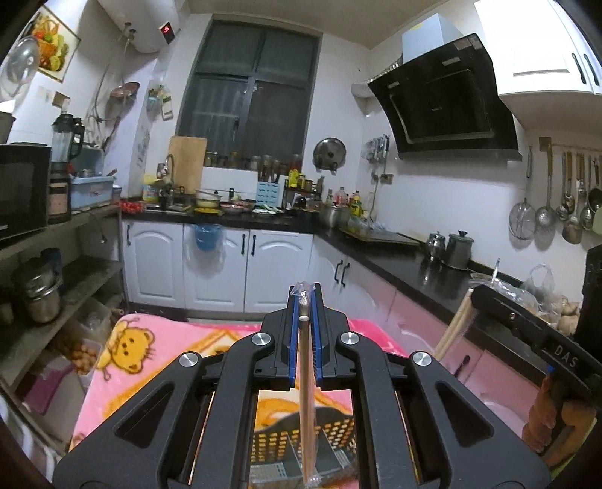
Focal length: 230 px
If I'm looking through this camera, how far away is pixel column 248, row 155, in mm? 1878 mm
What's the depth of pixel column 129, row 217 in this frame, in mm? 1133 mm
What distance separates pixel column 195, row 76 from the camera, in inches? 62.0 in
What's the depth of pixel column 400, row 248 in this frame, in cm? 116.7 cm
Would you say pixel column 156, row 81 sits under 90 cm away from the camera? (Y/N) N
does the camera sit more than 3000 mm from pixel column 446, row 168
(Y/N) N
